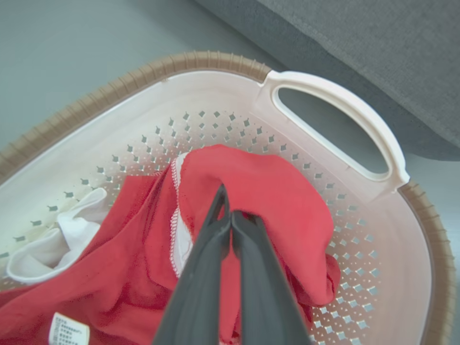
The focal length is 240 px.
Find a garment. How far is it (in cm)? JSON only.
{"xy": [47, 255], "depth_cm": 15.4}
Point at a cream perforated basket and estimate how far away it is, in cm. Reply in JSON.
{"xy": [196, 101], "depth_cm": 17.0}
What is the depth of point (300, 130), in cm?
15.8
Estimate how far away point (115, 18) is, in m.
0.337
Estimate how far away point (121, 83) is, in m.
0.132
